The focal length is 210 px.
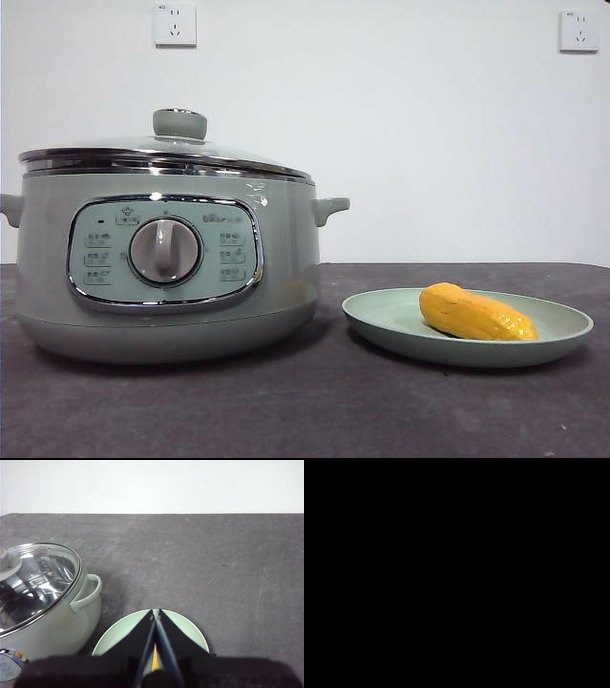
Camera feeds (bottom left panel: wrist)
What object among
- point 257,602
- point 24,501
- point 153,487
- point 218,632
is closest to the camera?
point 218,632

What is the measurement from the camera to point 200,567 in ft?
1.780

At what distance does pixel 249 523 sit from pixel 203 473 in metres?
0.214

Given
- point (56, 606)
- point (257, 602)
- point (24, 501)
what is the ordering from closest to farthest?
point (56, 606), point (257, 602), point (24, 501)

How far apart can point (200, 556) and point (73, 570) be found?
1.070 feet

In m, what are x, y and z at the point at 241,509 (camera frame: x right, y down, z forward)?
(0.287, -0.212, 0.716)

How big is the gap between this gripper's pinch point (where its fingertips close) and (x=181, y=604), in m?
0.334

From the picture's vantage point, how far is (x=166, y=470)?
0.698 m

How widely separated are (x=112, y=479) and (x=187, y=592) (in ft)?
1.721

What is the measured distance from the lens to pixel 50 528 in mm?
814

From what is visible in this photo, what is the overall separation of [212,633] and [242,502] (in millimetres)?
491

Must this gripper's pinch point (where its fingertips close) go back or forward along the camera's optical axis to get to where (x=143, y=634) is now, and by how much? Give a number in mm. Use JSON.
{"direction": "back", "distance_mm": 39}

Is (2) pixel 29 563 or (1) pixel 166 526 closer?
(2) pixel 29 563

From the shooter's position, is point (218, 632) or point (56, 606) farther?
point (218, 632)

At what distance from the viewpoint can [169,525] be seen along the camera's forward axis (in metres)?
0.722

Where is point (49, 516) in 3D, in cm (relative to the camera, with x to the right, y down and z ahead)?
(-44.5, -23.8, 90.3)

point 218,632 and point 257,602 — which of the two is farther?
point 257,602

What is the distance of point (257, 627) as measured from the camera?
39.6 cm

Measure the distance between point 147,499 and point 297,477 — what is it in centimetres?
46.9

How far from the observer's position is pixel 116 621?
0.445 m

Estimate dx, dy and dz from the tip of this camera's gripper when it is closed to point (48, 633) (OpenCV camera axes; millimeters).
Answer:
(-155, 62, 179)

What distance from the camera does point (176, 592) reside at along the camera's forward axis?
48.8 cm

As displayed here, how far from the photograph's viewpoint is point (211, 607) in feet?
1.450

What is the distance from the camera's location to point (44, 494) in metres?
0.882

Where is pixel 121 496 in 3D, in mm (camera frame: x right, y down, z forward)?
(-126, -287, 800)

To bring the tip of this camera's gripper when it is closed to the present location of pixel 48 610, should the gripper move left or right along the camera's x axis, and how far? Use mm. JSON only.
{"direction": "left", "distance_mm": 150}

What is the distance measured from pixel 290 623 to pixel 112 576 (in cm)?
40.5
